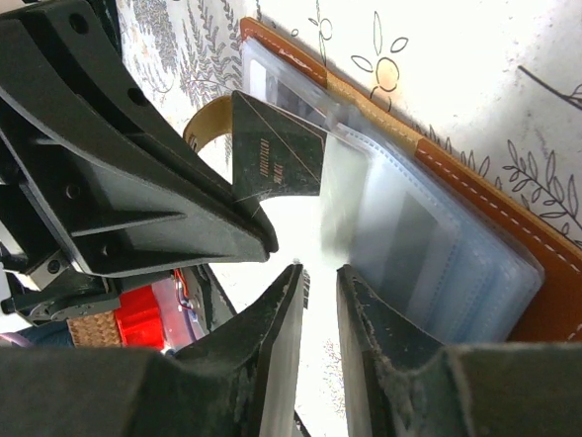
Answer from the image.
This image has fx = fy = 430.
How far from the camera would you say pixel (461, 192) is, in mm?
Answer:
101
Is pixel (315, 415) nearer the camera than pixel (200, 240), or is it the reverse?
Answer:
pixel (200, 240)
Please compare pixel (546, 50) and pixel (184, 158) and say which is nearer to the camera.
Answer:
pixel (546, 50)
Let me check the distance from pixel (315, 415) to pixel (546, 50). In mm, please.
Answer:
227
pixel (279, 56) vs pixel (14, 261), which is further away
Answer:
pixel (14, 261)
